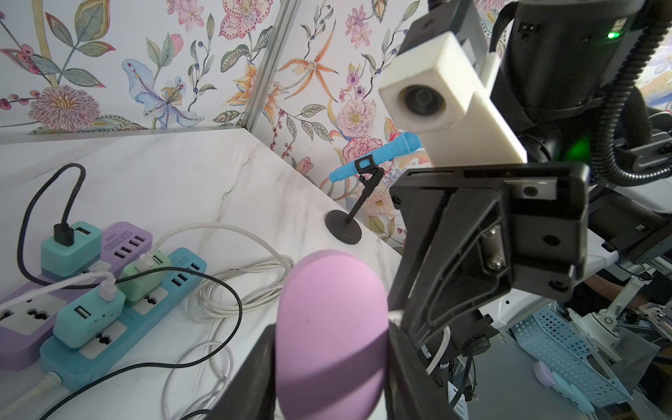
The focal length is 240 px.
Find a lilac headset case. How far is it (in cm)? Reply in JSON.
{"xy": [332, 311], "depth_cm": 7.0}
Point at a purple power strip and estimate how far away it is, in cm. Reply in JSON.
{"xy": [127, 241], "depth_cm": 30.6}
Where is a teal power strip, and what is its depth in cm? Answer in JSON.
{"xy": [80, 366], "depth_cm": 20.9}
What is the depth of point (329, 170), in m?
0.80
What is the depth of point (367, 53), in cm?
66.1
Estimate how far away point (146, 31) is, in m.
0.45
